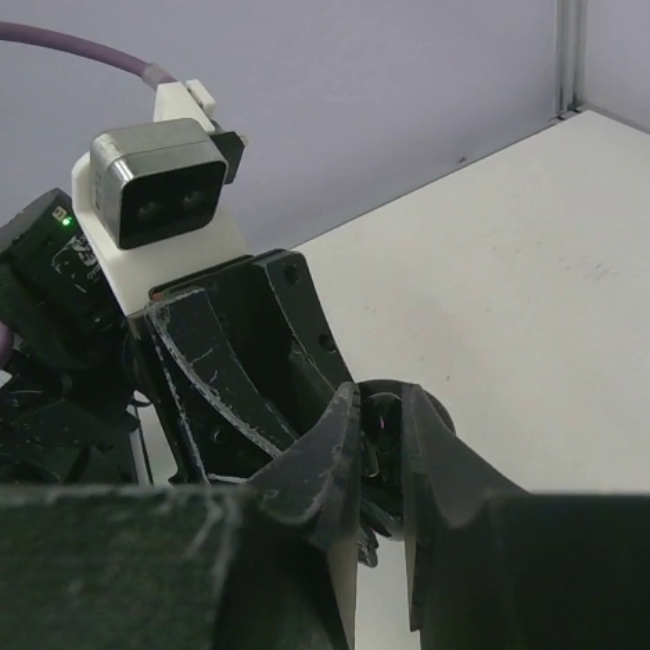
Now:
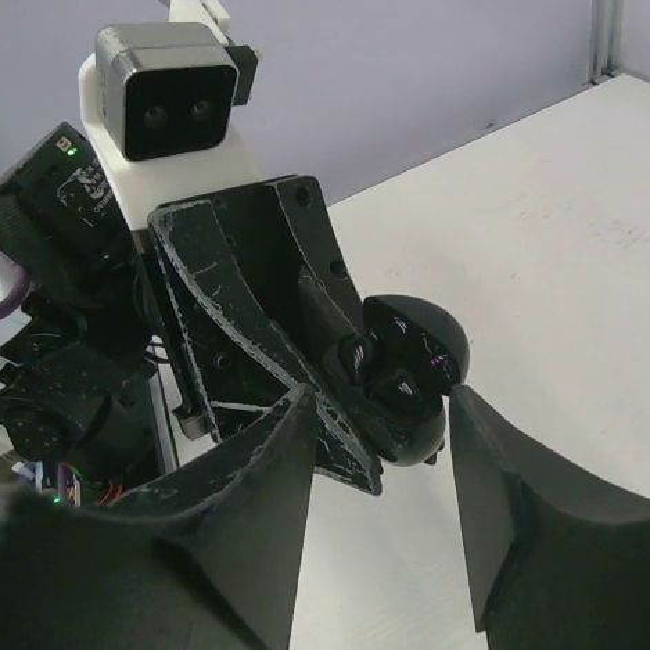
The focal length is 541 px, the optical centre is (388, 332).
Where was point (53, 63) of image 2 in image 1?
[29, 109]
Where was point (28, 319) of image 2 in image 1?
[8, 377]
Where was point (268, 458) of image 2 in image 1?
on the gripper
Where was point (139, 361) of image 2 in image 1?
[121, 415]
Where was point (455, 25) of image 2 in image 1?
[425, 66]
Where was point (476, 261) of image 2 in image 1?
[451, 296]
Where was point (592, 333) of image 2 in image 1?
[565, 367]
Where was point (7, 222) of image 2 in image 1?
moved
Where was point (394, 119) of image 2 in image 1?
[368, 155]
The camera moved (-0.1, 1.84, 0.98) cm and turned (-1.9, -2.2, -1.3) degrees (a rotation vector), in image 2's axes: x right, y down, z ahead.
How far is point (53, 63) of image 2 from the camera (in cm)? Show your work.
In image 1: (29, 109)
Lens distortion: small
With the camera's turn undone = (29, 109) rotated by (1.9, 2.2, 1.3) degrees = (59, 86)
Shift in y = 86 - 63 = 23 px
Pixels from centre = 86 - 332 = -246 px
Depth = (focal length × move down - pixels from centre × move ahead) / shift = (541 × 1.84 - (-246) × 0.98) / 23 = (995.44 - (-241.08)) / 23 = 1236.52 / 23 = 53.8 cm
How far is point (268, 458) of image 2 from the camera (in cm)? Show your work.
In image 1: it moves with the camera, so can't triangulate
Depth ≈ 9.2 cm
